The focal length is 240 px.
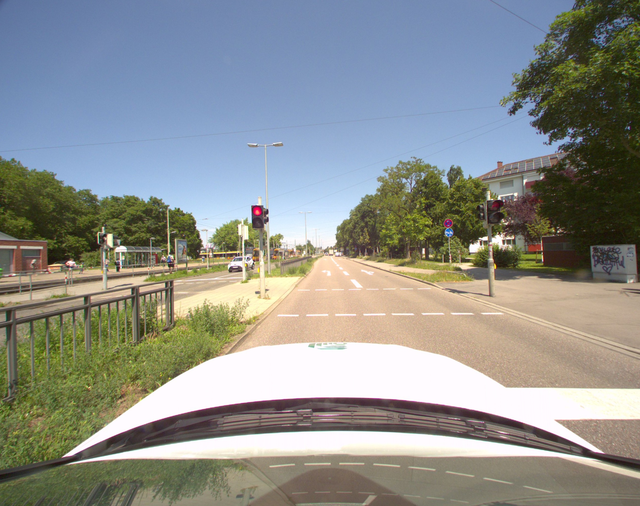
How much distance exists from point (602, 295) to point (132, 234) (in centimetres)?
6462

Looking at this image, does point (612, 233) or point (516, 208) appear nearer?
point (612, 233)

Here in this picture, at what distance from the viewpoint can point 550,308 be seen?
19.3 ft

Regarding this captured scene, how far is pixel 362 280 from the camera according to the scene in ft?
42.3

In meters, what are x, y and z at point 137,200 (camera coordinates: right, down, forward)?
(-45.00, -12.12, 57.70)

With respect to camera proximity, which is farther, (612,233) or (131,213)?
(131,213)

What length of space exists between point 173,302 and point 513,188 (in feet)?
180

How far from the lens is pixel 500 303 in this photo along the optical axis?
6.72 m

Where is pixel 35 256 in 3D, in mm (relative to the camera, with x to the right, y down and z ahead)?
(-28354, 478, 23479)

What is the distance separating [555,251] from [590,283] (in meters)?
10.8

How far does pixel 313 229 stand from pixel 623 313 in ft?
221

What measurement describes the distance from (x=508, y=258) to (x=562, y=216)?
5.86 meters

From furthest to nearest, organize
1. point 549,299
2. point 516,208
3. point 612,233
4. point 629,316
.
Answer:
1. point 516,208
2. point 612,233
3. point 549,299
4. point 629,316

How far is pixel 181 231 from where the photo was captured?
64.6 m

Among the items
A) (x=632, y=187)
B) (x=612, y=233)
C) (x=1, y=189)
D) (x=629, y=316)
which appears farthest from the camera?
(x=1, y=189)

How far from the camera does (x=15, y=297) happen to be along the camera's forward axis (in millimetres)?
10228

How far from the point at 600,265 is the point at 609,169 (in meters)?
5.34

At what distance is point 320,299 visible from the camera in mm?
7816

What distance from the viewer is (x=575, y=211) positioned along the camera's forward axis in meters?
11.3

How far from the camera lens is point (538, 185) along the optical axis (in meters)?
11.5

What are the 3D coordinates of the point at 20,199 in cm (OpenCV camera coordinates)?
(-5473, -935, 4317)

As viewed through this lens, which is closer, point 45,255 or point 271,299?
point 271,299

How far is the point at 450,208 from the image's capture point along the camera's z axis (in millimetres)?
30262
